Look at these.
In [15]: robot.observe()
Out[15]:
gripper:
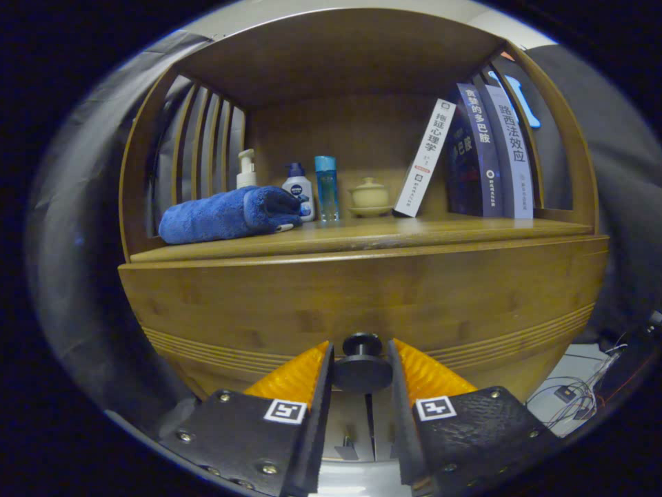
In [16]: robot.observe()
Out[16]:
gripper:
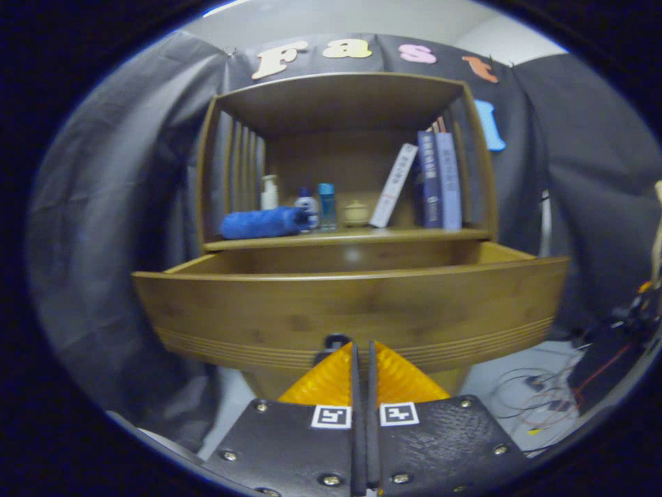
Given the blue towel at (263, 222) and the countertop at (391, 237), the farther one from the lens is the blue towel.
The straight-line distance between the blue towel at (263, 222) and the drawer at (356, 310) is 0.31 metres.
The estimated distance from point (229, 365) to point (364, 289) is 0.18 metres.
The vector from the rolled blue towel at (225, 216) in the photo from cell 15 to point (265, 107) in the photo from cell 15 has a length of 0.46 metres.
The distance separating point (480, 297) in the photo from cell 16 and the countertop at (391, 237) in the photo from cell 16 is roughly 0.21 metres.
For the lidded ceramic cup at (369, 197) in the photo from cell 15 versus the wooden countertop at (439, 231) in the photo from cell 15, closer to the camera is the wooden countertop.
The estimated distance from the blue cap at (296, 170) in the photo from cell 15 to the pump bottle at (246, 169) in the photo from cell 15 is 0.10 metres.
